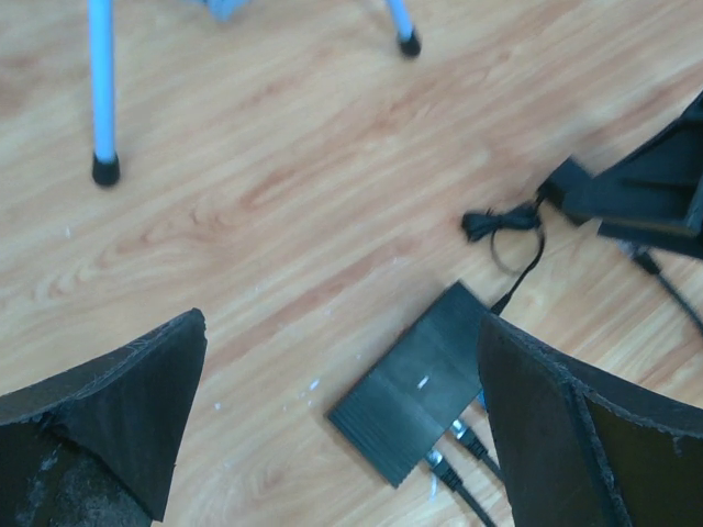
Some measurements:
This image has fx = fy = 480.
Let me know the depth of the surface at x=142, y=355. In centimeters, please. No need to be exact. Around 10 cm.
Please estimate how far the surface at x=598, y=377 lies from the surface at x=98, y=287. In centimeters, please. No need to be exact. Around 34 cm.
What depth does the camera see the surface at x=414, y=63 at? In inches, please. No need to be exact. Around 17 in.
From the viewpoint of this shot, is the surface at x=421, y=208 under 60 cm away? Yes.
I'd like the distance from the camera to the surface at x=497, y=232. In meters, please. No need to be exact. Around 0.40 m.
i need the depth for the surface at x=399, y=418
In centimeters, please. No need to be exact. Around 32 cm.
